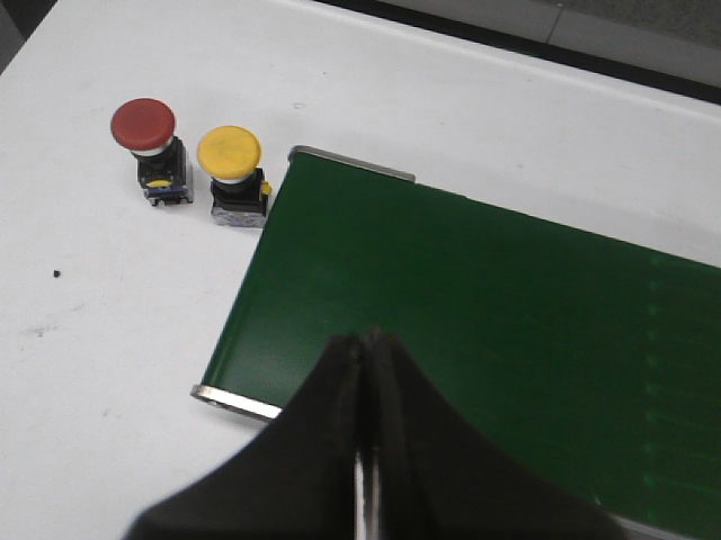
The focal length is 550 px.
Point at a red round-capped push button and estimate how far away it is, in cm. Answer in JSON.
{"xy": [143, 124], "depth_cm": 34.0}
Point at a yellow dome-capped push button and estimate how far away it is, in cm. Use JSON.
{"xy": [229, 151], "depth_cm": 33.5}
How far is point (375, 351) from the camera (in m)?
0.108
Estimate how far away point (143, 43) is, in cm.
46.7
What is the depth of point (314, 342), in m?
0.293
